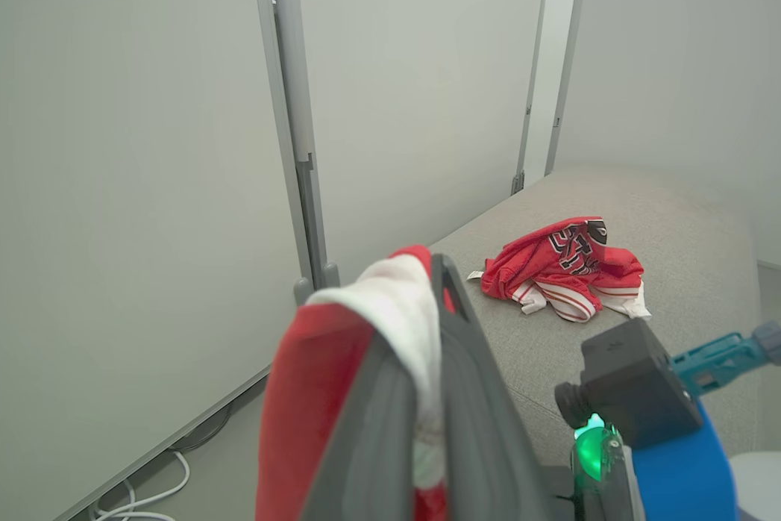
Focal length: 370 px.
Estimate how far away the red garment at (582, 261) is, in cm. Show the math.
Real size ≈ 20.1 cm
Edge pixels: (502, 251), (643, 270)
Size in pixels = sqrt((643 - 502)^2 + (270 - 251)^2) = 142 px
Depth = focal length * real size / size in pixels = 370 * 20.1 / 142 = 52.4 cm
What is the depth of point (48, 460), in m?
0.478
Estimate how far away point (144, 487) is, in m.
0.616
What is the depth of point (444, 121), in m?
1.055
